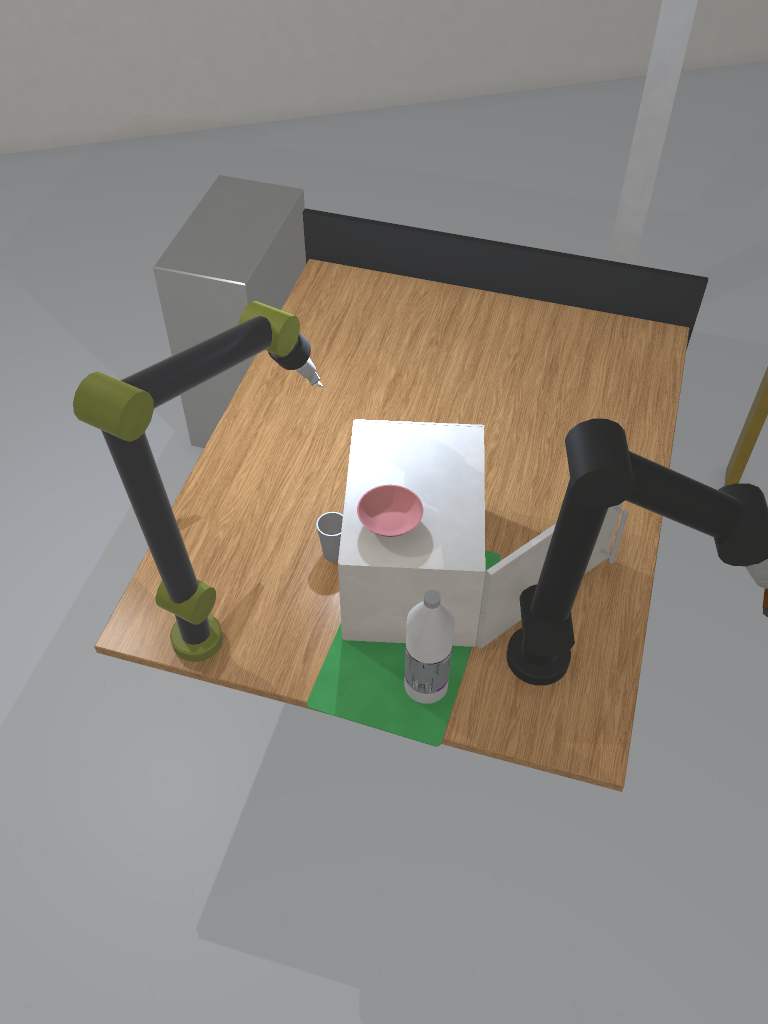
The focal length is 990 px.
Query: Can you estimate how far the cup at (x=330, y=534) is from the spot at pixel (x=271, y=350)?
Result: ~0.51 m
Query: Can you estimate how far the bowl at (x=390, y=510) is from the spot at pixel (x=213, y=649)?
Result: ~0.47 m
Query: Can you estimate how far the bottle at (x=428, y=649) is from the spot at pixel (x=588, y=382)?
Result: ~1.06 m
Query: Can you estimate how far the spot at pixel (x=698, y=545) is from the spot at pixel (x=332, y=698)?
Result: ~1.52 m
